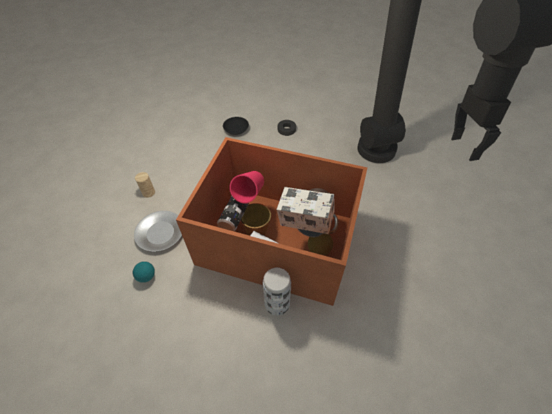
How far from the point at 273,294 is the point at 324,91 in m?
1.00

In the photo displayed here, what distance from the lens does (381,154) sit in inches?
47.76

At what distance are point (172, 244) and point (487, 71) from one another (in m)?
0.87

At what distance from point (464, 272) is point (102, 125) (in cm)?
135.0

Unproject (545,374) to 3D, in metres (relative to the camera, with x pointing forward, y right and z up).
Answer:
(0.818, 0.623, -0.387)

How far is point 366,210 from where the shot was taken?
1.11 m

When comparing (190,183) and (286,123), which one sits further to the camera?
(286,123)

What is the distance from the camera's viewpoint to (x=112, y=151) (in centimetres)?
128.3

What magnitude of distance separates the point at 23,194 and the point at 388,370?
1218mm

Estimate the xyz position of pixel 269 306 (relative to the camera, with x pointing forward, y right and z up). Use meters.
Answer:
(0.871, -0.016, -0.246)

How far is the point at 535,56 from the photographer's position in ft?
5.40

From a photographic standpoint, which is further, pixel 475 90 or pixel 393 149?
pixel 393 149

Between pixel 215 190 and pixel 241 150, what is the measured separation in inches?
5.30

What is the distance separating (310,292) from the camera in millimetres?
903

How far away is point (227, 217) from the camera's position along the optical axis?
92.9 cm

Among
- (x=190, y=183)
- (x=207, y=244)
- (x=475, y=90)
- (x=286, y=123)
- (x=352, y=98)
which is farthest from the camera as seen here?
(x=352, y=98)

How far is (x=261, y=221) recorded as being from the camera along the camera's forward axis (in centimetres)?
107.3

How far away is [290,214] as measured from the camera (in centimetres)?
85.5

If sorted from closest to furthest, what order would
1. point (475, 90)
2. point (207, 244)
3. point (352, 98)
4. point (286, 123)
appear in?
point (475, 90) < point (207, 244) < point (286, 123) < point (352, 98)

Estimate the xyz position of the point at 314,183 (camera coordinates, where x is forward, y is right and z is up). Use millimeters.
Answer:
(1018, 112, 67)

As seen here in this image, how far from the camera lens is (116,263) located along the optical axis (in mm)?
1003

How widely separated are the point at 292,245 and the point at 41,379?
2.275 ft
